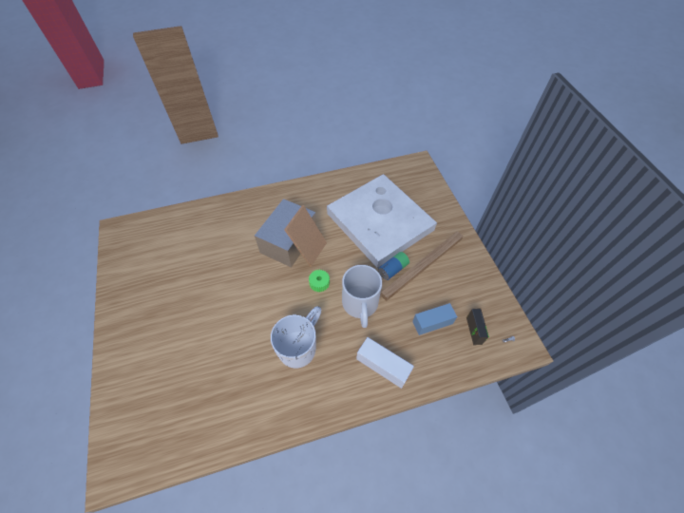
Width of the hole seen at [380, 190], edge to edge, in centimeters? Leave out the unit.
2.5
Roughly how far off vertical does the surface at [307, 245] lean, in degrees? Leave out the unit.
27
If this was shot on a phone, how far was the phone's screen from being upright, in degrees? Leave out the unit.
57
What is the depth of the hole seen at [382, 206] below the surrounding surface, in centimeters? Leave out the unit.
2.4
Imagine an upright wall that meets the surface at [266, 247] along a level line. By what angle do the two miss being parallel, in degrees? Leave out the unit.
0
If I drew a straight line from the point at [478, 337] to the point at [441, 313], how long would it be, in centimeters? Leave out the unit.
7.8
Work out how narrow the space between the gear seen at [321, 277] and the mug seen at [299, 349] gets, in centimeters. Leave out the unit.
5.6
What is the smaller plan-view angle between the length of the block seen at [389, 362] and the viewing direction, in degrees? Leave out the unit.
56
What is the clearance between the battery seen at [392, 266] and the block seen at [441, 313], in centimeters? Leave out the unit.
9.7
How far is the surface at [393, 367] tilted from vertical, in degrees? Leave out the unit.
89
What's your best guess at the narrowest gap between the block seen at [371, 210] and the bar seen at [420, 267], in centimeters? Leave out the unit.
4.0
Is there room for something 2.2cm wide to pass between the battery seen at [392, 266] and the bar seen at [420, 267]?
no
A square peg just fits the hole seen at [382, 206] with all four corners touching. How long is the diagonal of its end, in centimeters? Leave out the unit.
4.7
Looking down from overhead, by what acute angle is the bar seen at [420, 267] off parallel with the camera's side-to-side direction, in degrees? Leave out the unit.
41
